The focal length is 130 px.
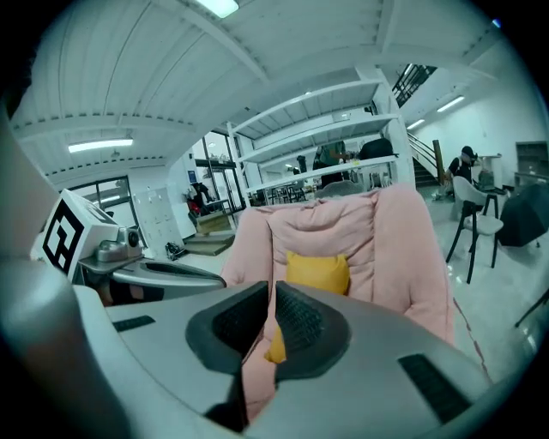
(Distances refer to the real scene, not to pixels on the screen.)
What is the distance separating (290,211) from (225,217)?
3.515 metres

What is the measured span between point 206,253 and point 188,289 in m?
2.954

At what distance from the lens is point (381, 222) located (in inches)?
12.20

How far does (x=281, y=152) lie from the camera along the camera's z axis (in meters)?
1.729

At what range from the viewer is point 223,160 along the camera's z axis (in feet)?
17.020

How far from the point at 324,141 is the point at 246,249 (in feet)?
5.744

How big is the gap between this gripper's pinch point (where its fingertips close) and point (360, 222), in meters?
0.358

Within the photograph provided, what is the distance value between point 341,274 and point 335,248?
8.6cm

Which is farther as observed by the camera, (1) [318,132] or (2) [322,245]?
(1) [318,132]

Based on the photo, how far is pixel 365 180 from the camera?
3659mm

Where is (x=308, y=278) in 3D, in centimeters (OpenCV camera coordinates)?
(9.2, 16.2, 31.7)

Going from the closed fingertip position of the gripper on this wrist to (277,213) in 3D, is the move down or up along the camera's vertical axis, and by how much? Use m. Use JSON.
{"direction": "up", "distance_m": 0.064}

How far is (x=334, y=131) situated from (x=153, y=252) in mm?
4414

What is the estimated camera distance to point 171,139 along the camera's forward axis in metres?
2.486

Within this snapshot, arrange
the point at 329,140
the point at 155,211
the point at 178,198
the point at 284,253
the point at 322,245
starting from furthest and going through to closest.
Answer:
the point at 178,198 > the point at 155,211 > the point at 329,140 > the point at 284,253 > the point at 322,245

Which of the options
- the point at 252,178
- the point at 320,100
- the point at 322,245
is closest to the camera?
the point at 322,245

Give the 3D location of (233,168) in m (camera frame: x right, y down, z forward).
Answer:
(-1.828, -2.225, 5.636)

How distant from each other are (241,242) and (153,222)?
3.742 metres

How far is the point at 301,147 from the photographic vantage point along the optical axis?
5.590 feet

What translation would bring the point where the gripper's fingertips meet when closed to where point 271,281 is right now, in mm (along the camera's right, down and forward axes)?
(-1, 190, 350)

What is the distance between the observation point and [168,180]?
10.801ft

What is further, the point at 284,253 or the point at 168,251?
the point at 168,251

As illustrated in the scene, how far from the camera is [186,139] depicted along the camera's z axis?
2650mm

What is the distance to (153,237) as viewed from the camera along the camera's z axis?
2.652m

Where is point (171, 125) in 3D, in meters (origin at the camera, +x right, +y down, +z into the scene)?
(-2.064, -1.842, 1.884)

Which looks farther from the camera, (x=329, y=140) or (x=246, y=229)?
(x=329, y=140)

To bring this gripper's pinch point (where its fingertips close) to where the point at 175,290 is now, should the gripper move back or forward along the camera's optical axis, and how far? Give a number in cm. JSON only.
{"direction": "back", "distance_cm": 2.6}
